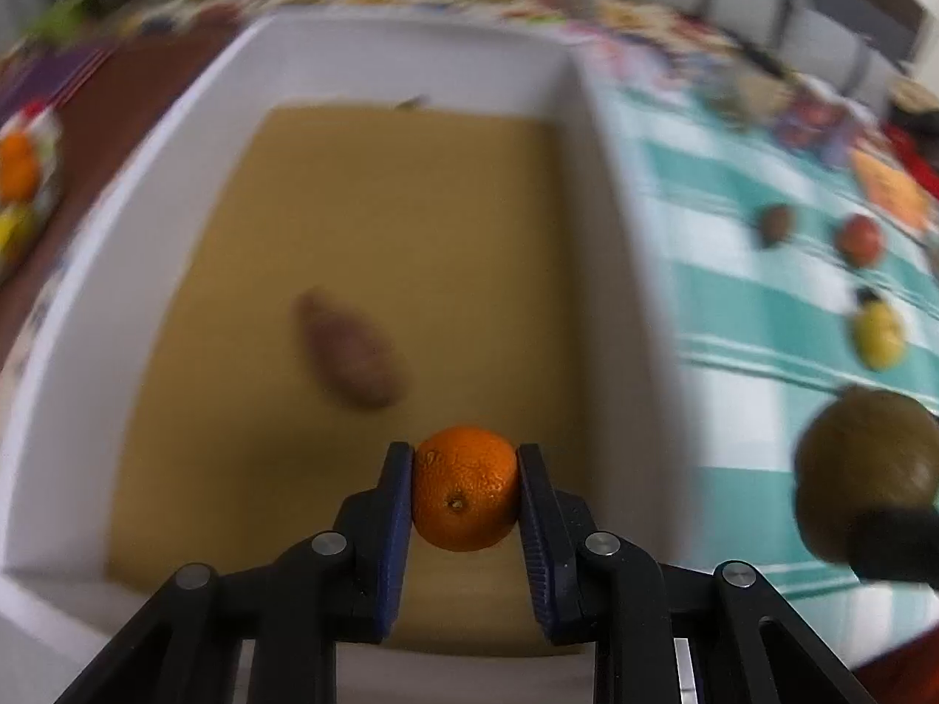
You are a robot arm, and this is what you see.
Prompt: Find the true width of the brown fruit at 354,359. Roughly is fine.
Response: Probably around 4 cm.

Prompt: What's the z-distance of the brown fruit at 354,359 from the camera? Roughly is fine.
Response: The brown fruit at 354,359 sits about 23 cm away.

